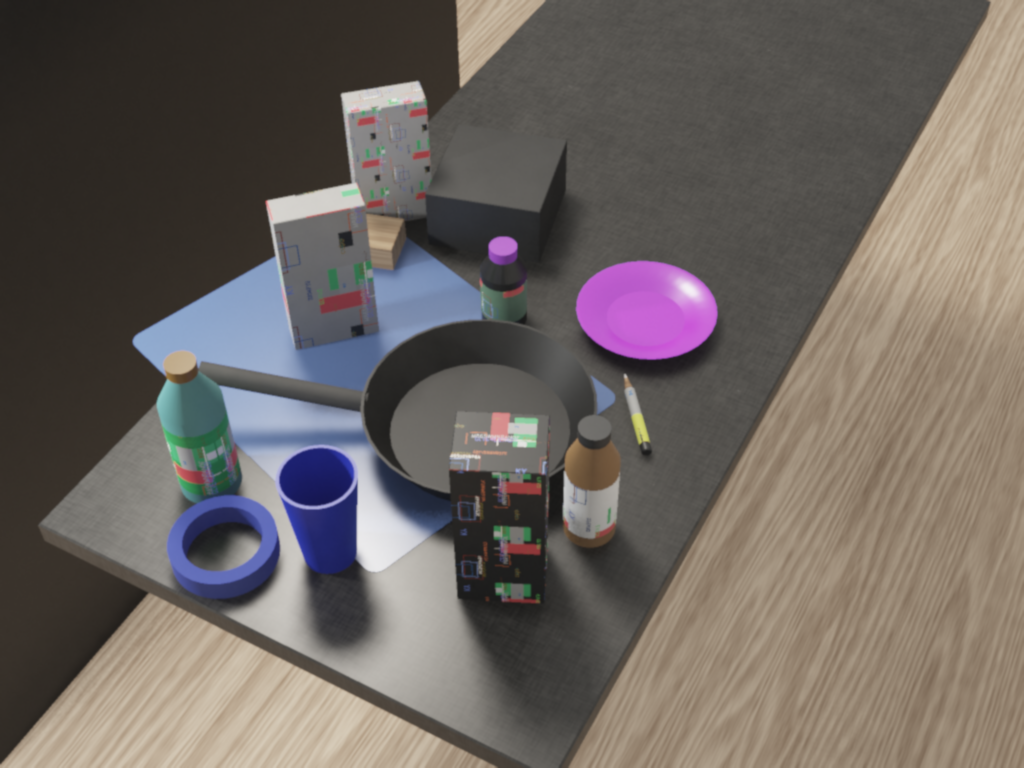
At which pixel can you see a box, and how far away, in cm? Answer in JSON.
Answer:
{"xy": [389, 149], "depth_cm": 155.9}

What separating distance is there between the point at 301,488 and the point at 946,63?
111.8 cm

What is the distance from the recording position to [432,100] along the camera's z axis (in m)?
2.52

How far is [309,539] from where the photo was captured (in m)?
1.25

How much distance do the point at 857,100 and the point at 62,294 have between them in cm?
107.4

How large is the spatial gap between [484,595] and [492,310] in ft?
1.17

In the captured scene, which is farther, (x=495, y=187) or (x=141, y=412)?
(x=141, y=412)

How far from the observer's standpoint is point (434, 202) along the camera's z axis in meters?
1.56

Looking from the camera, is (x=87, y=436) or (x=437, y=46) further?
(x=437, y=46)

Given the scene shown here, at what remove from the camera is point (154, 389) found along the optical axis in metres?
2.04

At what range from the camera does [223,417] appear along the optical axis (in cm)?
129.3

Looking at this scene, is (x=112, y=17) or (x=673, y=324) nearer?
(x=673, y=324)

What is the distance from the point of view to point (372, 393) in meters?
1.40

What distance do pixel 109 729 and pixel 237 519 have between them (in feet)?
2.94

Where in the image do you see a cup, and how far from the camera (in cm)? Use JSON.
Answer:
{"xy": [321, 486], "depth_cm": 128.4}

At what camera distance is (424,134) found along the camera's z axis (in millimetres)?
1557

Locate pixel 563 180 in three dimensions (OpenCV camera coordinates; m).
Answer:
(0.062, -0.246, 1.650)

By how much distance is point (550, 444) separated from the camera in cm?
139.6

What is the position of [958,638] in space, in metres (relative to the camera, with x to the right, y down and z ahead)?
(0.707, 0.403, 2.162)
